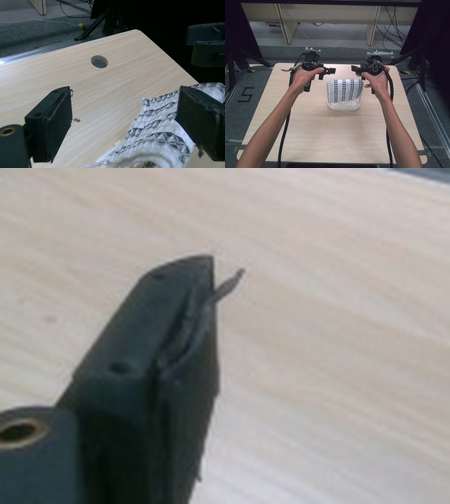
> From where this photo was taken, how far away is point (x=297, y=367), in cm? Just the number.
37.9
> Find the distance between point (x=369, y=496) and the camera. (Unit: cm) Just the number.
32.3
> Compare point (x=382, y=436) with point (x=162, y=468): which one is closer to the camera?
point (x=162, y=468)
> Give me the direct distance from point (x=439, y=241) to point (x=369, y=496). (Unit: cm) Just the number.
16.7
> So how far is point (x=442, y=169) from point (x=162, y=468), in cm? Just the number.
141.6
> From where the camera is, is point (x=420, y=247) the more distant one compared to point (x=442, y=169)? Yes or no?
no
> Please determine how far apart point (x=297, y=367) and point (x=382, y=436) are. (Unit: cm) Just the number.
6.4
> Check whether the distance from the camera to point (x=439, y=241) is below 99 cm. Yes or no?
yes
